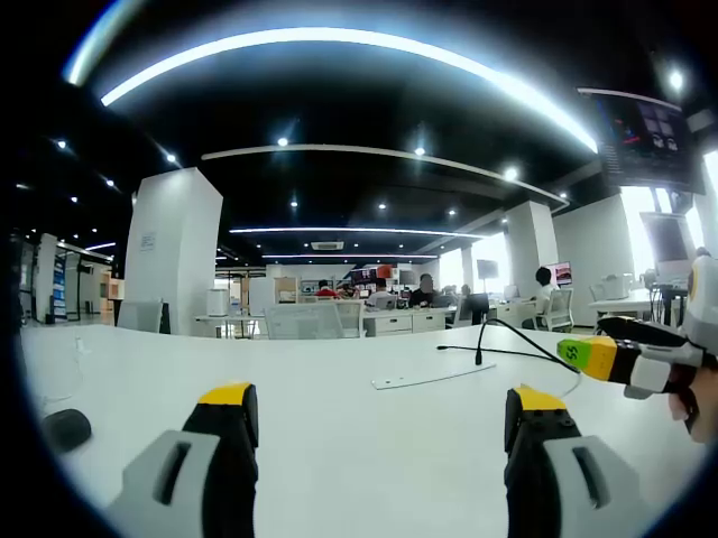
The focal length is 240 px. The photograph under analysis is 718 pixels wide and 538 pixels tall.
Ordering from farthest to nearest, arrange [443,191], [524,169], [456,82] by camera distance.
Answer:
1. [443,191]
2. [524,169]
3. [456,82]

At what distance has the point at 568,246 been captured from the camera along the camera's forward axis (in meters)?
4.219

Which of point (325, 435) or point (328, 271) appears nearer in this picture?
point (325, 435)

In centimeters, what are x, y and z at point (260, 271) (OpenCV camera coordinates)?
(-306.5, -9.5, 575.1)

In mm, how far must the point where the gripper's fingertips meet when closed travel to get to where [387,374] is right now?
434

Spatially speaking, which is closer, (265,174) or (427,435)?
(427,435)

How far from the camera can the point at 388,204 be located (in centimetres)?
457.8

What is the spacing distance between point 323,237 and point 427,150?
134.37 inches

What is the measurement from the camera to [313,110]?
6.812ft

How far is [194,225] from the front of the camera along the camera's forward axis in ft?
7.036

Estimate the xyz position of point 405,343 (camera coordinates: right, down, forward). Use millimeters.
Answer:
(112, 264, 886)

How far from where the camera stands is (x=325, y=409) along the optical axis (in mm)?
340

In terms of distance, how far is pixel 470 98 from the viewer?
6.063 ft

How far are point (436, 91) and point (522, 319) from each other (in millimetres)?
3164

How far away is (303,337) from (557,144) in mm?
3812

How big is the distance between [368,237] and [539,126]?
4.420 meters

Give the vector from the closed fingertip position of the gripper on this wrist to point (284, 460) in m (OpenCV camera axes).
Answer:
(-0.102, 0.160, 0.068)

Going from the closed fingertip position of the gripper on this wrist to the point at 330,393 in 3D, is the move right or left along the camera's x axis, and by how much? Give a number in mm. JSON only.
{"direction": "left", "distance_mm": 86}

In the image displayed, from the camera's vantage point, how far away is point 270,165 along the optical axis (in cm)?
295.5

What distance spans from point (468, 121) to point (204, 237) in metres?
3.569

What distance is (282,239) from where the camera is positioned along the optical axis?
5.467 m

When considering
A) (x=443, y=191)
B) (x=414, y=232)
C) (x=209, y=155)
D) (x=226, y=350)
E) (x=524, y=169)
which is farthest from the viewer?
(x=414, y=232)

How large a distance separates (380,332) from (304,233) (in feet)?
12.224

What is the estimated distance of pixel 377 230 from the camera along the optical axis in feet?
17.220

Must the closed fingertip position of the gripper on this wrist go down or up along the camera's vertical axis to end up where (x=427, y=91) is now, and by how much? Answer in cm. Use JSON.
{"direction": "up", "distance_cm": 193.7}

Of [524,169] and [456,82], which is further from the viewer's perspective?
[524,169]

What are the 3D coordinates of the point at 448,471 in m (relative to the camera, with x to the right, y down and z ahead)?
(0.073, 0.201, 0.172)
